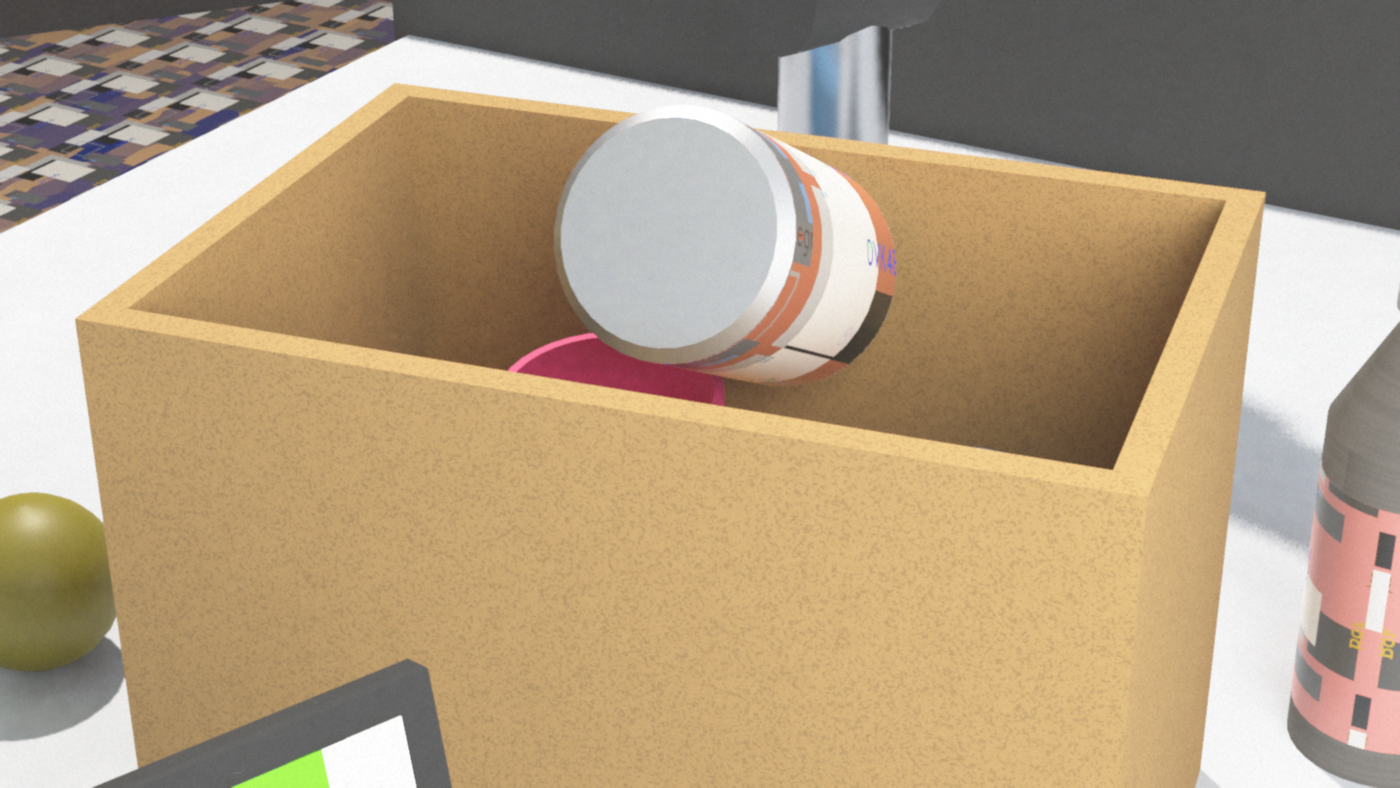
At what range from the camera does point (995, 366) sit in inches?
31.08

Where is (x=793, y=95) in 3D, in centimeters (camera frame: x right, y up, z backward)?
(4.6, 14.6, -116.7)

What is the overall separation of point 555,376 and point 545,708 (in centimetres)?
15.4

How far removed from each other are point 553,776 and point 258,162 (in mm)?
742

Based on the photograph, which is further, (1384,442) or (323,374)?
(1384,442)

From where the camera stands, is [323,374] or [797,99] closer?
[323,374]

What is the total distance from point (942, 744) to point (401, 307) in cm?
29.9

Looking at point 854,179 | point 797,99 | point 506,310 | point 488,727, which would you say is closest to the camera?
point 488,727

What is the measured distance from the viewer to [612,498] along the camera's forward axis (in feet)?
2.067

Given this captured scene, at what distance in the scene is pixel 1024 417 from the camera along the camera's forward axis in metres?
0.794

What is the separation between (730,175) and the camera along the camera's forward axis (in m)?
0.670

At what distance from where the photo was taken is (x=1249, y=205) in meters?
0.733

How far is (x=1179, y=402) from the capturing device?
619 mm

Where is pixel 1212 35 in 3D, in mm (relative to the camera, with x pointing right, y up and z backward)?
(272, 190, -1267)

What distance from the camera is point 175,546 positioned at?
27.22 inches

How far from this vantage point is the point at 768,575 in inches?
24.56
